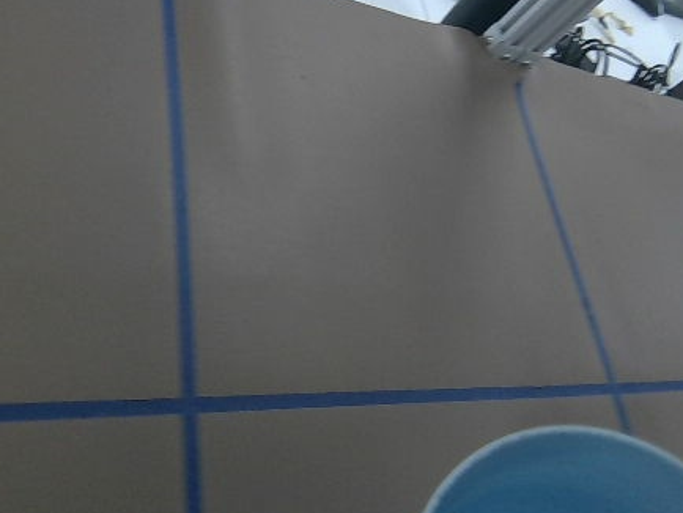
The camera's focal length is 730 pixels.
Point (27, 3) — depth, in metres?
0.52 metres
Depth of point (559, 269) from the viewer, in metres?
0.70 metres
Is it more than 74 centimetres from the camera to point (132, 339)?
no
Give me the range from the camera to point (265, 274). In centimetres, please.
52 centimetres
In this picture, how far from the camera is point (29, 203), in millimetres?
453 millimetres
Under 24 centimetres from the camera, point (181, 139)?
no
